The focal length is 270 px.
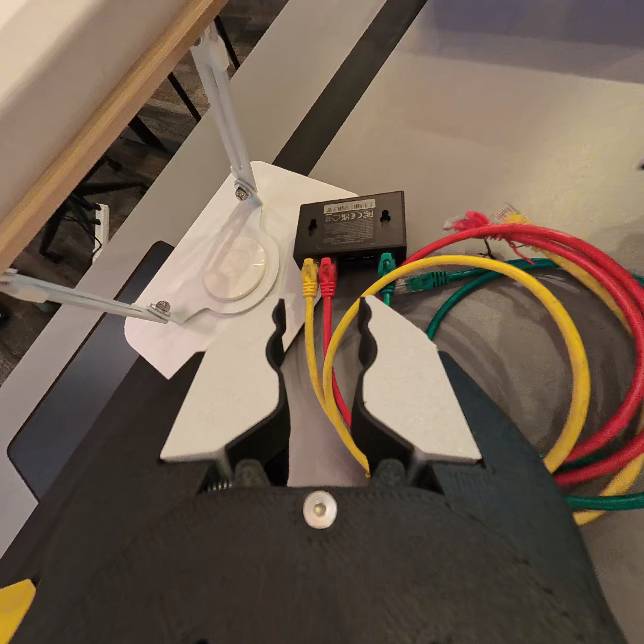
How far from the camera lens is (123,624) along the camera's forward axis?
37mm

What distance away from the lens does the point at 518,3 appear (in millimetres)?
263

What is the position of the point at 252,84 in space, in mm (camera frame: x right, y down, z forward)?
(-85, -290, 330)

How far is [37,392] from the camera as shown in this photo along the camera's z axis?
27.4cm

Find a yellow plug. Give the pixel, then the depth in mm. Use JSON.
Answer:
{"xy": [309, 275], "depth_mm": 200}

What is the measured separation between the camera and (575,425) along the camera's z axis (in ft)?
0.45

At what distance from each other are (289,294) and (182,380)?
0.512 feet

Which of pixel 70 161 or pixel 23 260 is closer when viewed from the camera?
pixel 70 161

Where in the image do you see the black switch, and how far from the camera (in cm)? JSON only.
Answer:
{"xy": [350, 226], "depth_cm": 20.2}

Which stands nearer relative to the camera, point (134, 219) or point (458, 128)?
point (458, 128)

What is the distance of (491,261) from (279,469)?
197 mm

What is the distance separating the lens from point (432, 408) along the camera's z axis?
72 mm

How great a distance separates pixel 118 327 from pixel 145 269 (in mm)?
66

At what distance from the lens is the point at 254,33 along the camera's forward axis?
65.09 inches

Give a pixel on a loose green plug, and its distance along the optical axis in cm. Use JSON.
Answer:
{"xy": [423, 280], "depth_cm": 19.7}

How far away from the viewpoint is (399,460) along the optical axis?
0.06 m

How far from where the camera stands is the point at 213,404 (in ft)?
0.24

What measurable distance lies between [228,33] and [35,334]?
6.928ft

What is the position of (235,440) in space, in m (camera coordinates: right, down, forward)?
(-0.020, 0.028, 0.064)

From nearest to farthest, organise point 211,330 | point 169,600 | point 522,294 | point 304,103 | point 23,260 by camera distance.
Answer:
point 169,600 → point 522,294 → point 211,330 → point 304,103 → point 23,260
